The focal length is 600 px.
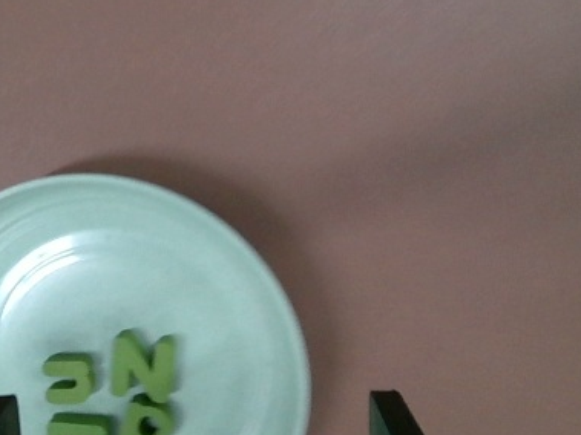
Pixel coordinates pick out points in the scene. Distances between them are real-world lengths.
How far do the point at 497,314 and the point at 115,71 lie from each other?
21.7cm

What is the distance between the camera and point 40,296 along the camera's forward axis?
287 millimetres

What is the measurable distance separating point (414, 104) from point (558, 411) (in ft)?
0.546

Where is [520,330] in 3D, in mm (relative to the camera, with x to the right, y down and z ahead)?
(109, 54, 299)

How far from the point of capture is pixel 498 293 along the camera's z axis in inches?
11.61

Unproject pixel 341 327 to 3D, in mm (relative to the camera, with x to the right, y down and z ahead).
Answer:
(24, 53, 298)

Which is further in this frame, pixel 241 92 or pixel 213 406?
pixel 213 406

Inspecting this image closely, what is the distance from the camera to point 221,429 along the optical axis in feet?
0.981

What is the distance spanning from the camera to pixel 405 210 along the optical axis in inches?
11.29

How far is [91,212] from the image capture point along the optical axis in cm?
27.1

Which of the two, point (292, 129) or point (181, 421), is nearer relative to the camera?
point (292, 129)

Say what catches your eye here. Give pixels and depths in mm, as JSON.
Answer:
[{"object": "green plate", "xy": [216, 273], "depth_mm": 281}]

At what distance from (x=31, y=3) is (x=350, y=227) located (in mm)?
185

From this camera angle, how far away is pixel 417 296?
0.295m

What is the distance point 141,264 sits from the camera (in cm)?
28.3

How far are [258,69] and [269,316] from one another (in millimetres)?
115

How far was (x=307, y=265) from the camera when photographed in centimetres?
29.2
